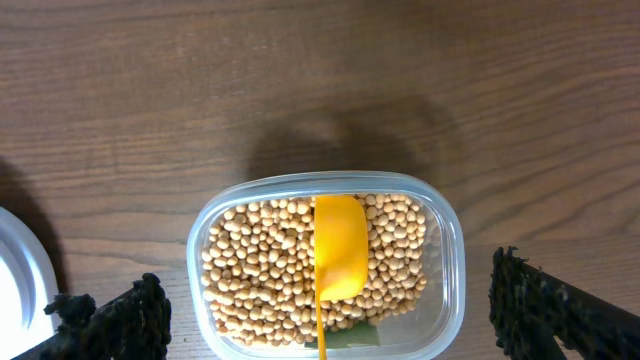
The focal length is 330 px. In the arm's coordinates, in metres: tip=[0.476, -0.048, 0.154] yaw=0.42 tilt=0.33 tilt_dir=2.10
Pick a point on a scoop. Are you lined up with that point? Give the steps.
Scoop: at (341, 251)
Going straight down, the gripper lands at: (323, 219)
Gap right in the image: about 0.011 m
Gap up in the image: about -0.019 m
Image right, in the arm's axes = (cos(yaw), sin(yaw)) = (cos(0.42), sin(0.42)) = (0.913, 0.408)
Image up, in the arm's axes = (-sin(yaw), cos(yaw)) = (-0.408, 0.913)
Move = gap right * image right + gap up * image up = 0.011 * (0.913, 0.408) + (-0.019) * (-0.408, 0.913) = (0.018, -0.013) m
Target = tip + move = (0.476, -0.048) + (0.018, -0.013) = (0.494, -0.061) m
Distance to move = sqrt(0.018^2 + (-0.013)^2) = 0.022 m
Lined up (within 0.02 m)? 0.022 >= 0.02, so no
